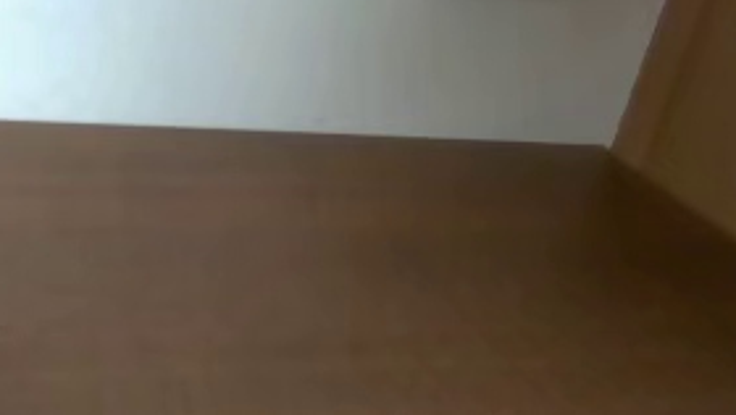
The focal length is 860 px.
In this image, the depth of the point at (1, 395) is roughly 0.345 m.
Weighing the point at (619, 179) against the point at (395, 187) for camera distance, the nearer is the point at (395, 187).
In this image, the depth of the point at (353, 376) is roughly 0.422 m.
From the point at (169, 137) to the point at (153, 74) it is 0.048 m.
The camera is separated from the point at (169, 137) by 0.620 m.
The point at (153, 74) sits 0.608 m from the camera.
The real-world distance between the point at (619, 179) and the point at (353, 376) is approximately 0.408 m.
